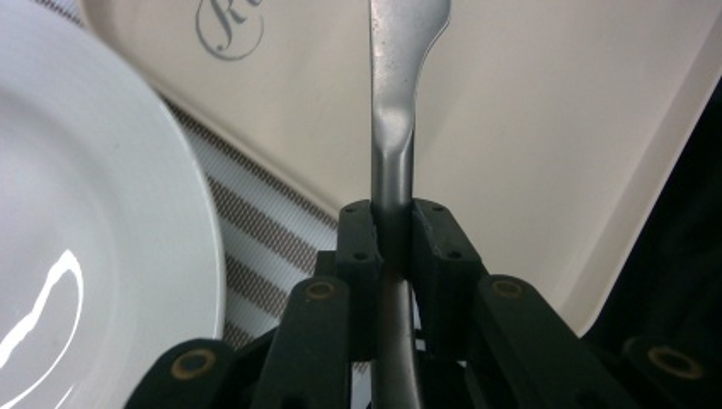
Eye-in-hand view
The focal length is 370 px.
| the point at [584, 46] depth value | 0.200 m |
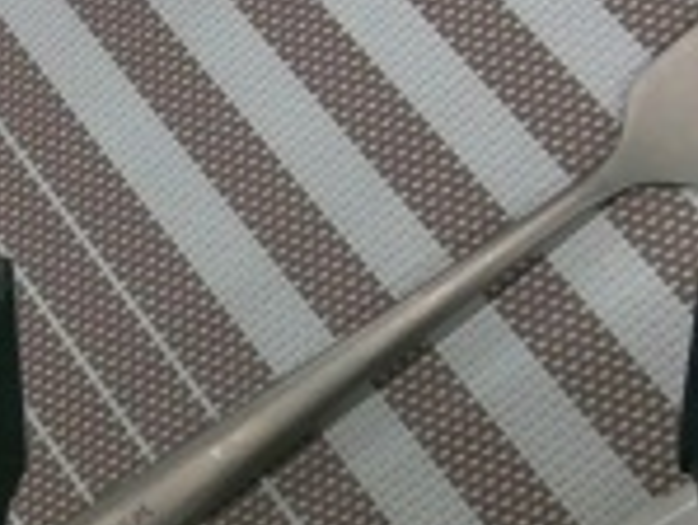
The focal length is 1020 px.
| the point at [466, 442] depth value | 0.161 m |
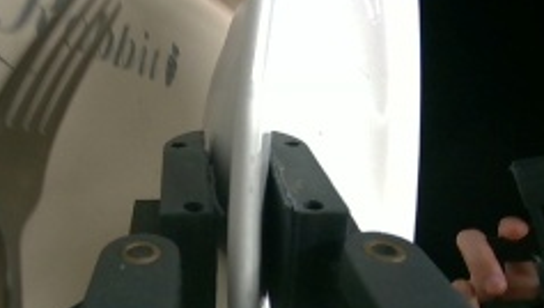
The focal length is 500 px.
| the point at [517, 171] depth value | 0.345 m |
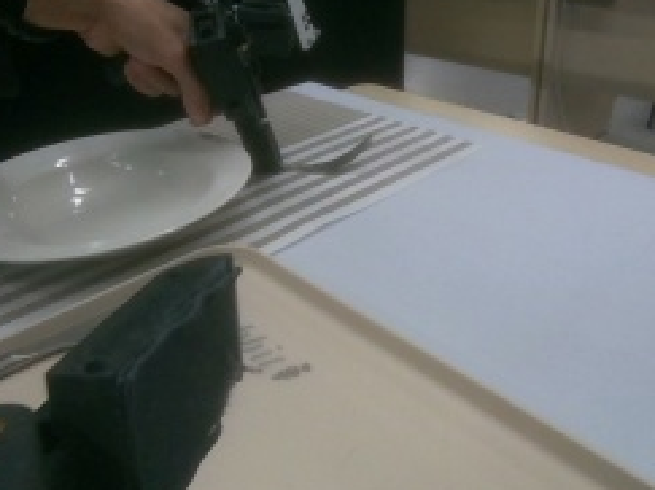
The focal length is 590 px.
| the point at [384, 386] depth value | 0.286 m |
